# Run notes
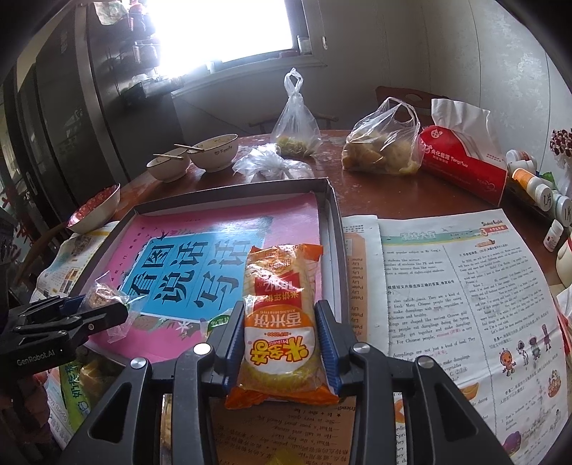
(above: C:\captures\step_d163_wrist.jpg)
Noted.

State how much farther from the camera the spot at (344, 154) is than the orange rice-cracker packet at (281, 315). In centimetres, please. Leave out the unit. 23.3
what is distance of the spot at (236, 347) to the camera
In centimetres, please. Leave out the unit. 8.4
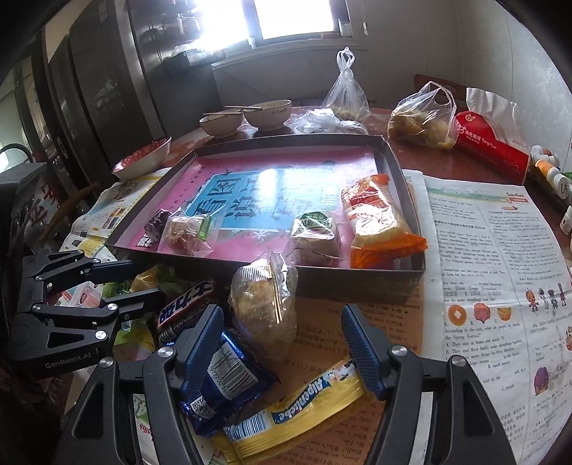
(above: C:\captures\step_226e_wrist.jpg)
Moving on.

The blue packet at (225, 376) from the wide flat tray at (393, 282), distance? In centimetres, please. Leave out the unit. 11.2
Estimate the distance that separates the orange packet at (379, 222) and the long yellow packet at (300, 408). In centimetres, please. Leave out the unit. 12.1
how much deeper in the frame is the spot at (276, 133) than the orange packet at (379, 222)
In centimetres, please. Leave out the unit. 29.2
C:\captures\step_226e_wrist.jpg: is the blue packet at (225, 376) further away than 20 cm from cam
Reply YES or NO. NO
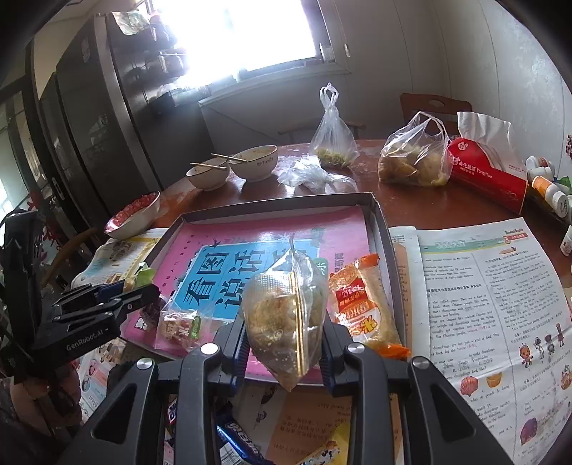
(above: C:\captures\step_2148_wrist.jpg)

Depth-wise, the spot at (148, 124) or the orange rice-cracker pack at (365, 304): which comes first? orange rice-cracker pack at (365, 304)
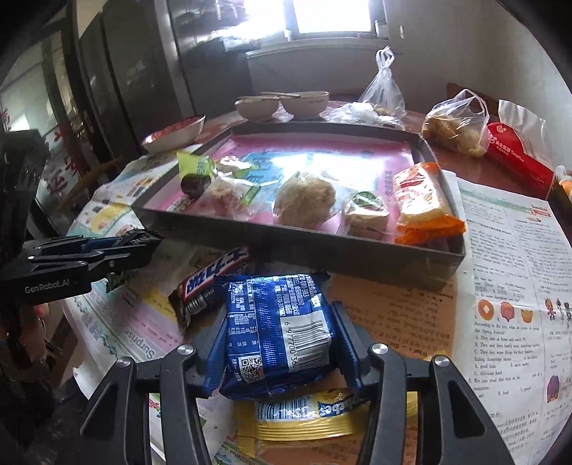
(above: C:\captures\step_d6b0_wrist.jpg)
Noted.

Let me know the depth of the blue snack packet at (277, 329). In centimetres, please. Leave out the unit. 9.6
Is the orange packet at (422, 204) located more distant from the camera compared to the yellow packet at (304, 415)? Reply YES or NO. YES
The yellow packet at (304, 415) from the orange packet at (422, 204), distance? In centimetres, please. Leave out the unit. 14.5
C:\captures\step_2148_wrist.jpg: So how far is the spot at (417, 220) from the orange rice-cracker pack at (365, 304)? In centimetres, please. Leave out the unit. 19.0
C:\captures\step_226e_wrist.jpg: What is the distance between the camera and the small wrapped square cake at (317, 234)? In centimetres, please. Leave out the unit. 14.7
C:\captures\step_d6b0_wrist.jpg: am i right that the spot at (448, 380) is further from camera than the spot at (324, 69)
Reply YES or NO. NO
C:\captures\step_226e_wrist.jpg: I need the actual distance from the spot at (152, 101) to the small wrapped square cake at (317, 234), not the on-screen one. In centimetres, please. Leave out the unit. 100.6
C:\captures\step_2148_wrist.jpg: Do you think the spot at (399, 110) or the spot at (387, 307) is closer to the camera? spot at (387, 307)
